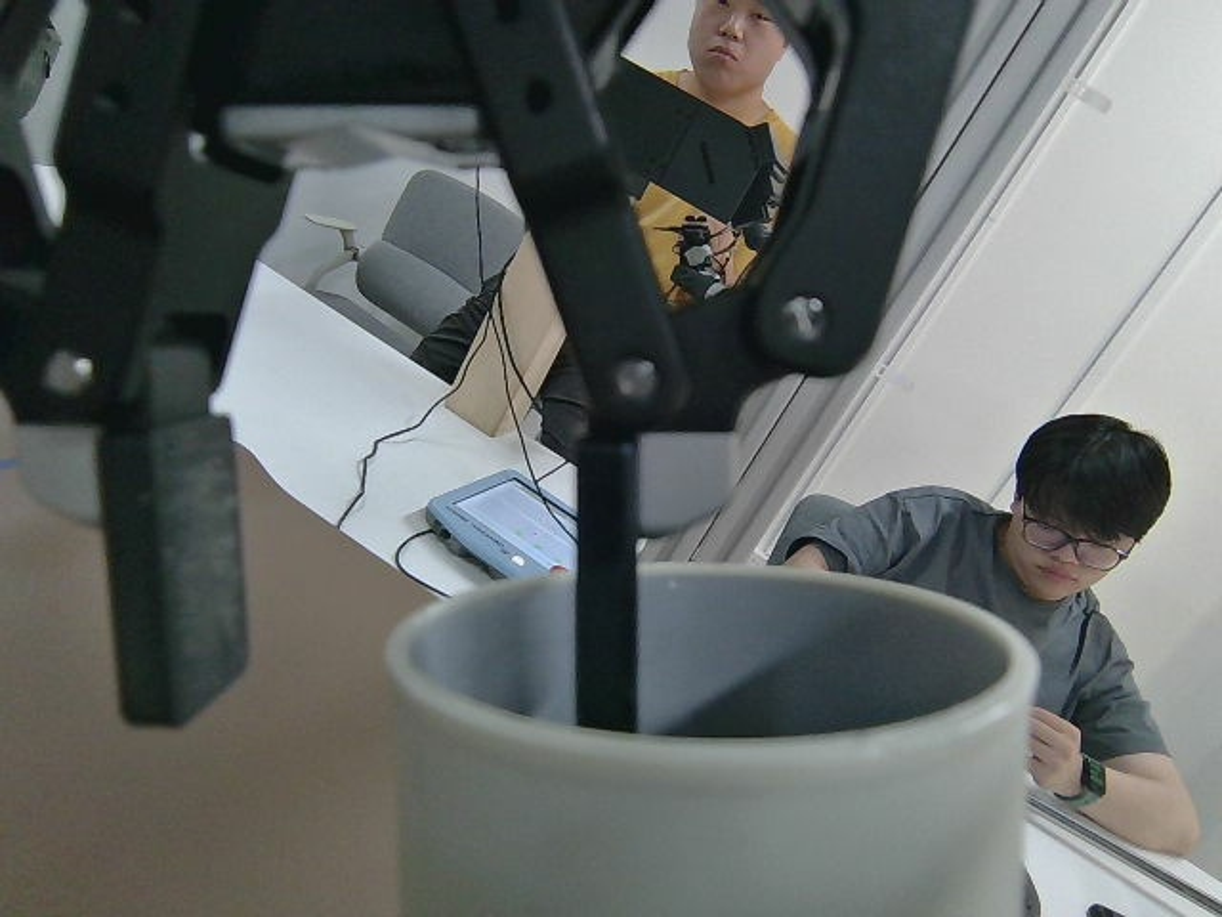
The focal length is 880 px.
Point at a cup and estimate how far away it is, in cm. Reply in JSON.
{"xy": [825, 763], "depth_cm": 8.7}
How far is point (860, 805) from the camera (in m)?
0.088
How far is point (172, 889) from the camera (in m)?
0.378
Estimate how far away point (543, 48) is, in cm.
10.3
